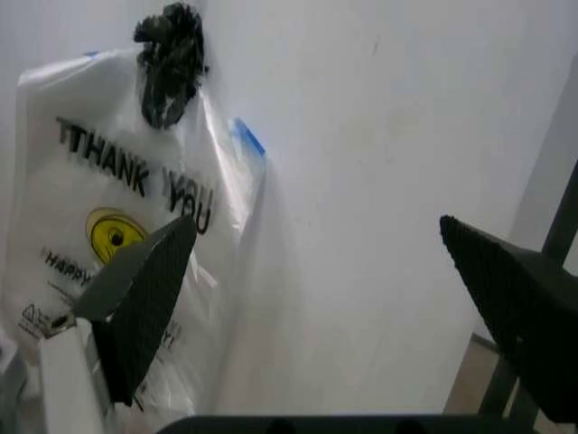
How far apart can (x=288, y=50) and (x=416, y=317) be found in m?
0.341

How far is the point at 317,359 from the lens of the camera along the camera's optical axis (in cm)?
44.3

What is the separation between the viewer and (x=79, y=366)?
0.199ft

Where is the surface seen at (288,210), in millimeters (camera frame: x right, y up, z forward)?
(3, 10, 428)

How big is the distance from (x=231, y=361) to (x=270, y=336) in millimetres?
68

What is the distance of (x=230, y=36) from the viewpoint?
0.414 m

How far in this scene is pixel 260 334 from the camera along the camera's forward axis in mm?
446

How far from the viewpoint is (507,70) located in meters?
0.390

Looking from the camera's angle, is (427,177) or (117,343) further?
(427,177)

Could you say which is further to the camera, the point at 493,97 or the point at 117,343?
the point at 493,97

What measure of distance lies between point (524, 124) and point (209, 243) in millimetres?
439

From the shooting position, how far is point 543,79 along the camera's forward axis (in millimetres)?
388

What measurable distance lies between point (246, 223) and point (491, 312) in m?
0.296

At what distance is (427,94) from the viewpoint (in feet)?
1.312

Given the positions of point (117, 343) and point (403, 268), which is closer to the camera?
point (117, 343)

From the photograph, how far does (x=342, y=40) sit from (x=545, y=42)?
0.265 metres

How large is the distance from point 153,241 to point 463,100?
1.424ft

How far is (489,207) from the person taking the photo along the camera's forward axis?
16.00 inches

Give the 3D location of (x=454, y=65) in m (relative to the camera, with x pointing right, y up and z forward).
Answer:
(0.227, 0.156, 0.394)

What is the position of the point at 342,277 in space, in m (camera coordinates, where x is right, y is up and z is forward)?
(0.082, -0.063, 0.430)

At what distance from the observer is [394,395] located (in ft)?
1.442
